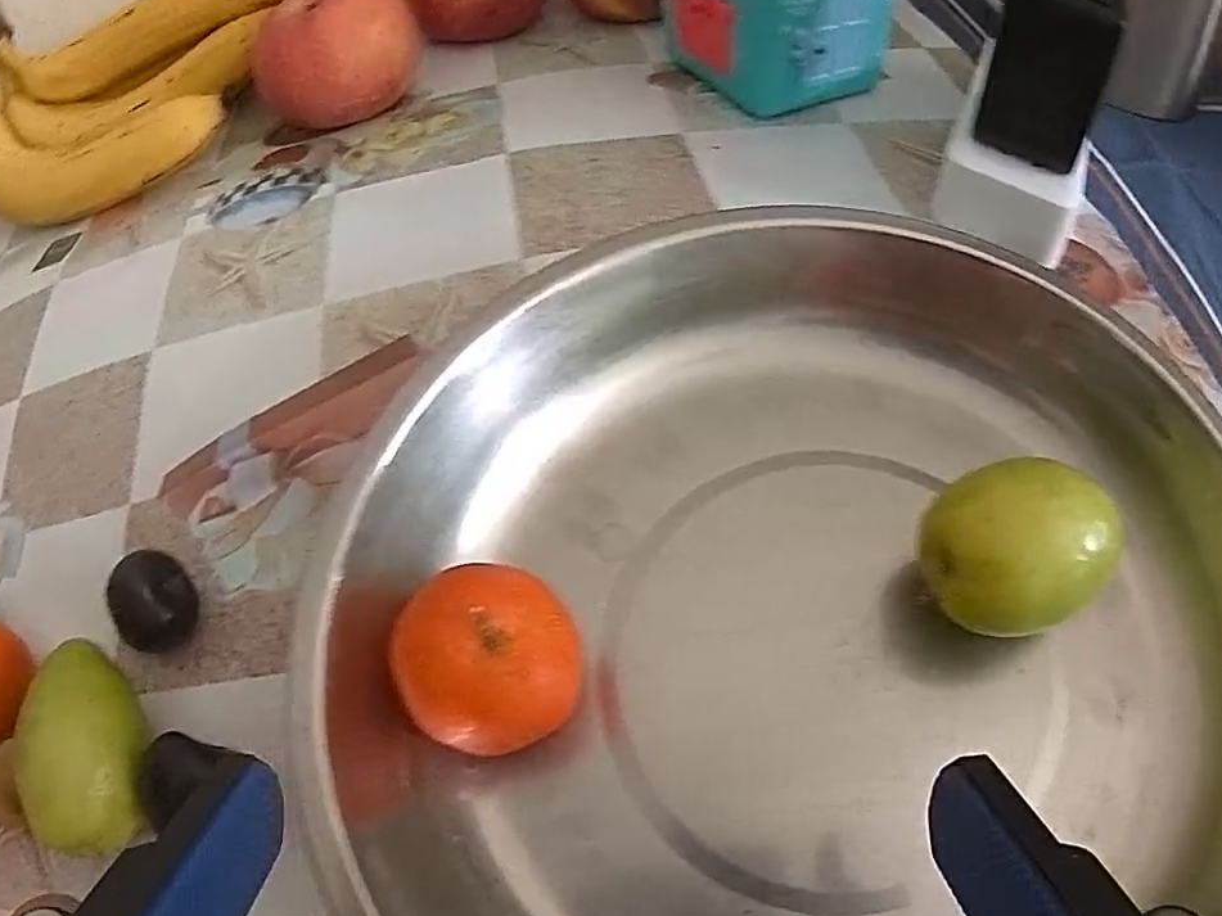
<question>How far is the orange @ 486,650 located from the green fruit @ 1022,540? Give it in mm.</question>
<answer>approx 111 mm</answer>
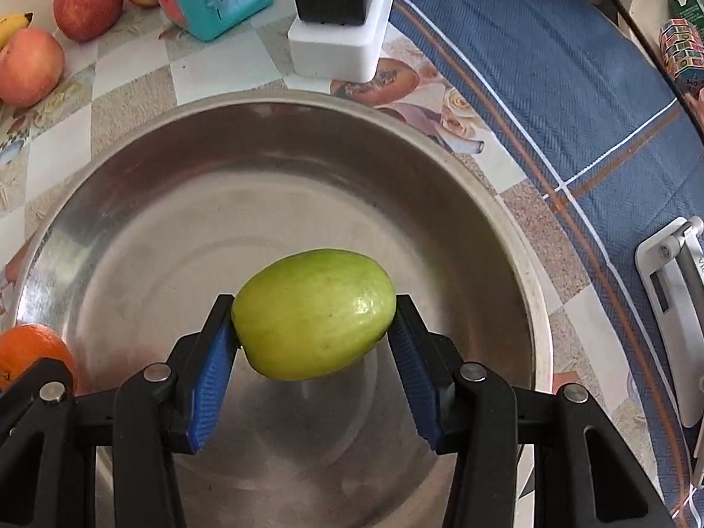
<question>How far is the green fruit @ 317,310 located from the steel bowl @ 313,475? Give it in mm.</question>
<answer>approx 84 mm</answer>
